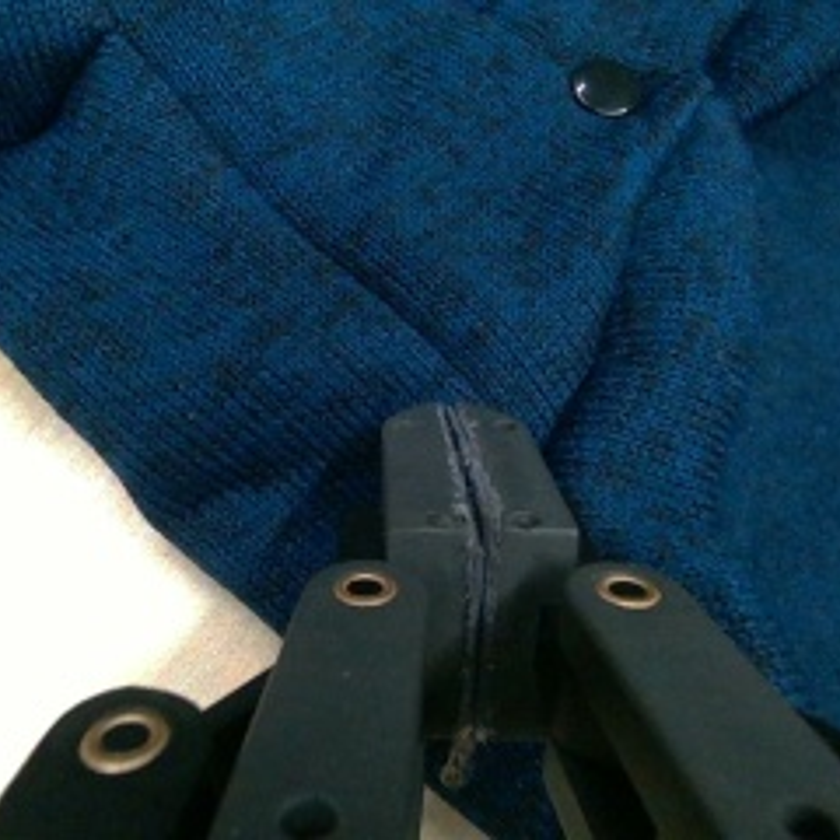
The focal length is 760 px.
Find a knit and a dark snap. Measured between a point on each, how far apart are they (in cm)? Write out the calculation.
Knit: at (775, 351), depth ≈ 11.8 cm
Dark snap: at (603, 85), depth ≈ 13.4 cm
Offset in the image plane ≈ 5.3 cm
Depth offset = 13.4 − 11.8 = 1.6 cm
Total distance = √(offset in the image plane² + depth offset²) = √(5.3² + 1.6²) = 5.5 cm
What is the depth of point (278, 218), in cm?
11.6
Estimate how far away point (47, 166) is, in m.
0.122
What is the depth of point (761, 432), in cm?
10.6
